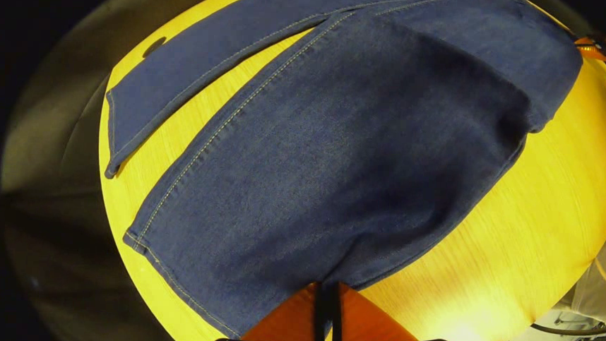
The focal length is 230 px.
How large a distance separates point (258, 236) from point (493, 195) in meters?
0.152

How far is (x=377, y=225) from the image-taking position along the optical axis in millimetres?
119

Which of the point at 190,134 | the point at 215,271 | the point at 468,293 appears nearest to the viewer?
the point at 468,293

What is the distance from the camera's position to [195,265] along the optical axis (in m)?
0.138

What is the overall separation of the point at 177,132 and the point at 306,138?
0.410 feet

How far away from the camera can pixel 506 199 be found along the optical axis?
10.0 centimetres

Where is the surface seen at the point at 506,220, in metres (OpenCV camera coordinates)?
(0.128, 0.032, 0.097)

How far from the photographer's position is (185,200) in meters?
0.153

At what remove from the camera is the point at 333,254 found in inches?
4.73

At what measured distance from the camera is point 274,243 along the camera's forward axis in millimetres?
129

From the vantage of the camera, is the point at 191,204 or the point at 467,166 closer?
the point at 467,166

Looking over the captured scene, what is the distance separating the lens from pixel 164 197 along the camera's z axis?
15.9cm

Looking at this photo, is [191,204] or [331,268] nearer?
[331,268]

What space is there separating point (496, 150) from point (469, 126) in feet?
0.087

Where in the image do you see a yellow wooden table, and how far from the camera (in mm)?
(516,243), 90 mm

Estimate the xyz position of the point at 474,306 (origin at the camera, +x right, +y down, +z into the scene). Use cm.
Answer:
(11.0, 9.7, 8.8)

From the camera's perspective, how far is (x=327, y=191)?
130 millimetres
